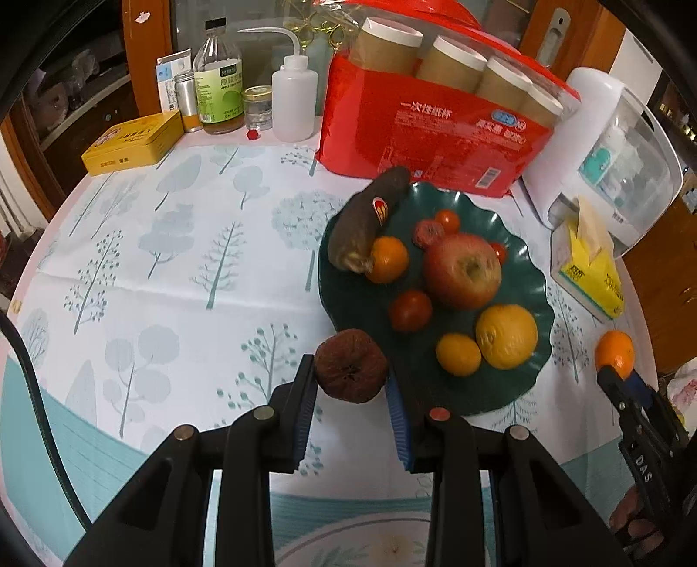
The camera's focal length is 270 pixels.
<question>To help someone find the apple, should I tell them to look left of the wrinkled brown fruit at (350, 365) in the image?</question>
<answer>no</answer>
<question>From the middle of the image, which direction, left or right, should a sideways sweep go so that it reaches the border having never met the apple?</question>
<answer>left</answer>
<question>Is it a mistake to think the wrinkled brown fruit at (350, 365) is larger in real life than the apple?</question>
<answer>yes</answer>
<question>Suppose the dark green plate at (522, 384) gets nudged to the right in the picture; would it end up more centred?</question>
<answer>no</answer>
<question>Were the photo reflected across its horizontal midline, where would the dark green plate at (522, 384) end up, left or right?</question>
<answer>right</answer>
<question>Does the apple need a smaller clear spot on the shelf than the wrinkled brown fruit at (350, 365) before the robot sets it down?</question>
<answer>no</answer>
